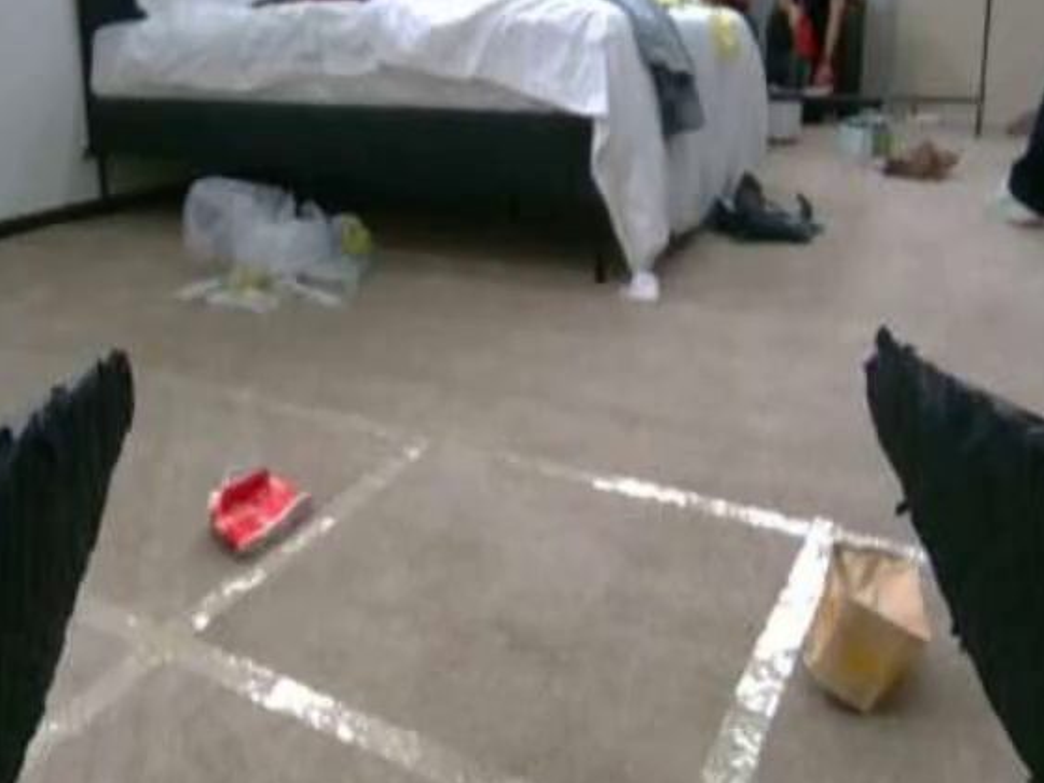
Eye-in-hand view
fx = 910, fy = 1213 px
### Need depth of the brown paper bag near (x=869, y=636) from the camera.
902 millimetres.

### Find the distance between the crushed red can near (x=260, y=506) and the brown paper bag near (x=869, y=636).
760 millimetres.

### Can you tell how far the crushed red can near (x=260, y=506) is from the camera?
1248 millimetres.

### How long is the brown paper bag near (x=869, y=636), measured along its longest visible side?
162 millimetres.

